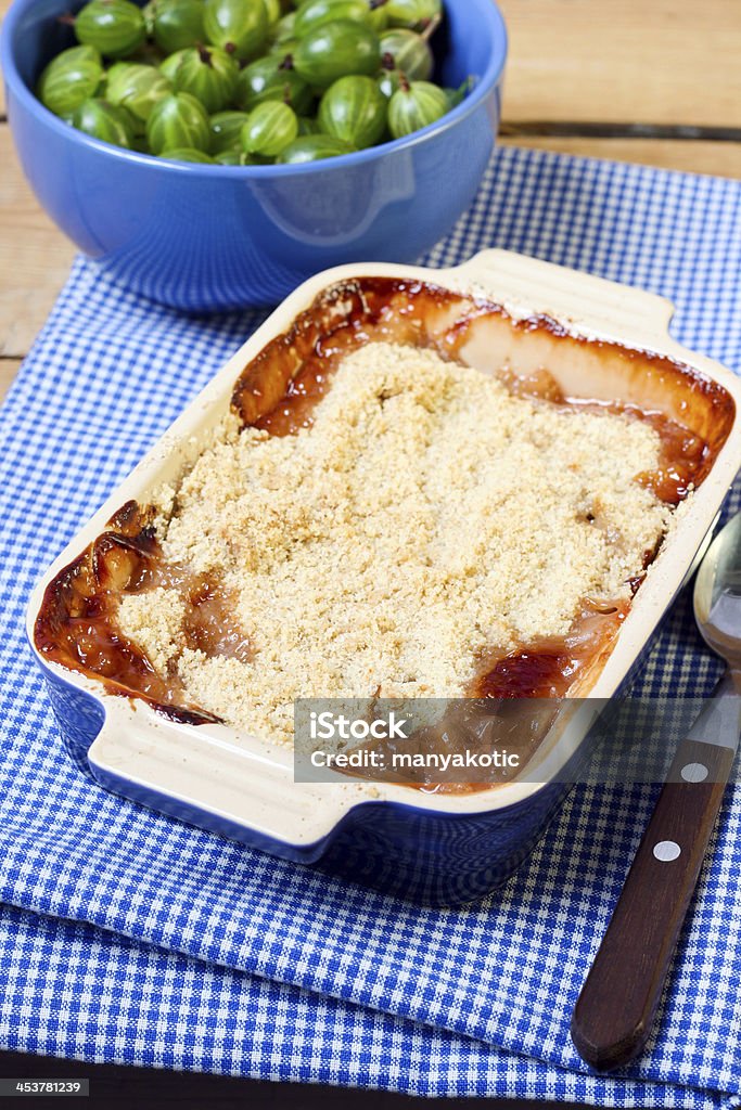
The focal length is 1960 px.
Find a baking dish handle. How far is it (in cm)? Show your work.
Location: (565, 295)
Edges: (446, 271), (667, 322)
Span in pixels = sqrt((667 - 446)**2 + (322 - 271)**2) = 227 px
Physical span ~ 6.1 cm
Distance from the camera = focal length * physical span / span in pixels = 1960 * 6.1 / 227 = 52.7 cm
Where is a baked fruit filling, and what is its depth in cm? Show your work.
Location: (380, 528)
Edges: (36, 634), (730, 417)
Span in pixels = sqrt((730 - 36)**2 + (634 - 417)**2) = 727 px
Physical span ~ 18.0 cm
Distance from the camera = focal length * physical span / span in pixels = 1960 * 18.0 / 727 = 48.5 cm
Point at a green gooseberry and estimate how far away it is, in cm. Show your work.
Location: (336, 52)
Edges: (293, 64), (379, 42)
Span in pixels = sqrt((379 - 293)**2 + (64 - 42)**2) = 89 px
Physical span ~ 2.5 cm
Distance from the camera = focal length * physical span / span in pixels = 1960 * 2.5 / 89 = 55.1 cm
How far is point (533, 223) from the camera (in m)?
0.630
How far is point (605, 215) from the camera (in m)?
0.632
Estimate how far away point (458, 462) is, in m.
0.502
